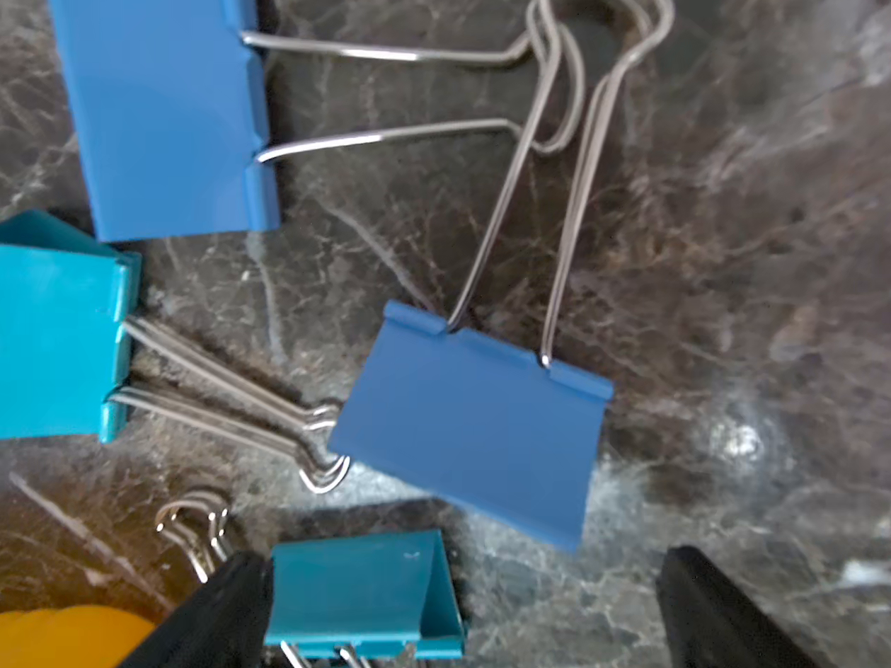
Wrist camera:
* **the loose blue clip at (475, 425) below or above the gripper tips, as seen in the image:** above
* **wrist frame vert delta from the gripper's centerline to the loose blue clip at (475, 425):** 1.0 in up
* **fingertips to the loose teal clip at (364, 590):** 1.4 in
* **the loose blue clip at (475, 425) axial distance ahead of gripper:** 0.5 in
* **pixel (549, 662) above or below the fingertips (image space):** below
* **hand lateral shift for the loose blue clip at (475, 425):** 0.1 in to the right
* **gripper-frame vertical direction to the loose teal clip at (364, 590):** down
